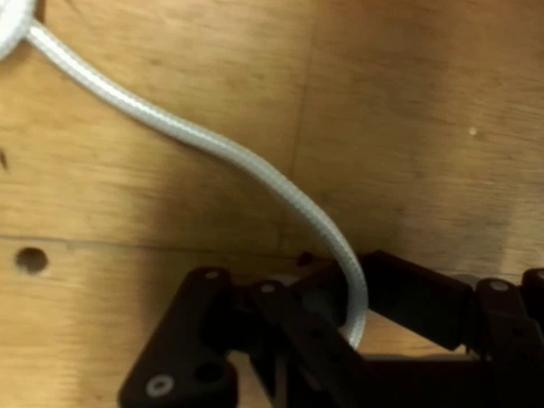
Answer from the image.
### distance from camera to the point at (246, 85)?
134 mm

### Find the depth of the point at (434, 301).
116 mm

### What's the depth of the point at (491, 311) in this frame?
102 mm

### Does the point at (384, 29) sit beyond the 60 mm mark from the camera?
Yes

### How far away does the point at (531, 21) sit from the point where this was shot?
143 mm

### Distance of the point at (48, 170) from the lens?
131 mm

